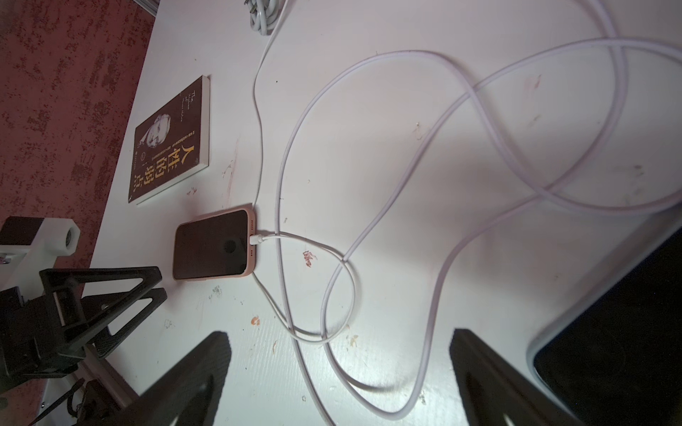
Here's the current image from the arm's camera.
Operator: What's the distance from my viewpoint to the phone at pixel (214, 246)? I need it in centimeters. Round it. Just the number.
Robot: 30
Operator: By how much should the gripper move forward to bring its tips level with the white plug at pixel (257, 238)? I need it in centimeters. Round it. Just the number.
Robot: 17
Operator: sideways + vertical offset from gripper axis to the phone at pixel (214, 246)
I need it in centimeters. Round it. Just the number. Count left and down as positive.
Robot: 16, 9
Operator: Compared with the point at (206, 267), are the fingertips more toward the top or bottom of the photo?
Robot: bottom
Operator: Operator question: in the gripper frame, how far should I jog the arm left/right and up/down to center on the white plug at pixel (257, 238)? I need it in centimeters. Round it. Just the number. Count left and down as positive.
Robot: 9, 6
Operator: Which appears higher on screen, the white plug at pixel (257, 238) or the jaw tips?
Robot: the white plug at pixel (257, 238)
